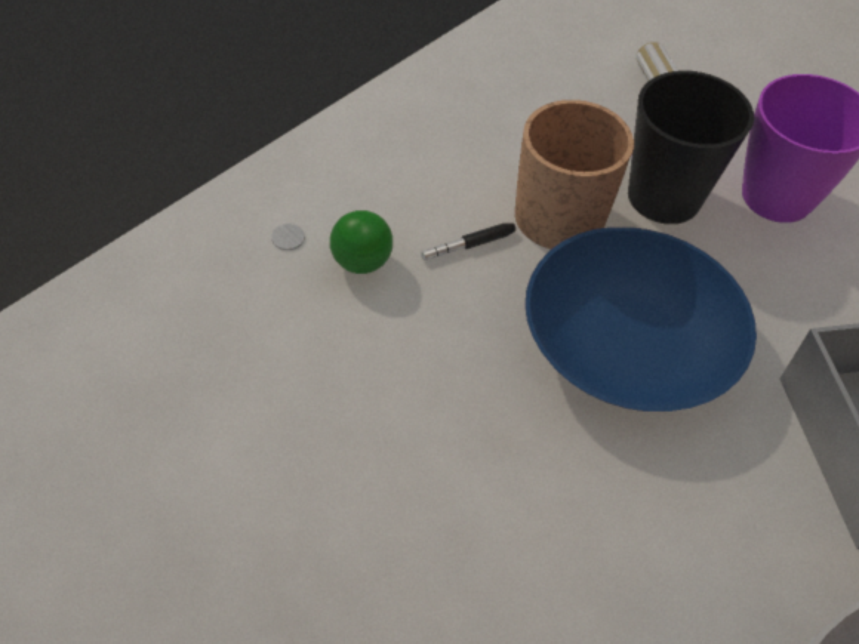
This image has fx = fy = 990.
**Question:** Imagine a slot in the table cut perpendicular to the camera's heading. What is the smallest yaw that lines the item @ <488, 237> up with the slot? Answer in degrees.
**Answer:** 24

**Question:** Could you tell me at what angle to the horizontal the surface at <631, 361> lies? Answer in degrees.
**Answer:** 0

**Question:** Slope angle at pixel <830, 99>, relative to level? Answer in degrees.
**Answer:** 85

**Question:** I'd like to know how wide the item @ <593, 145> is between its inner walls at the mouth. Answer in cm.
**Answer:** 6

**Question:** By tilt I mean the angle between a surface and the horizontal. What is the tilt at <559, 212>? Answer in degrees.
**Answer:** 87

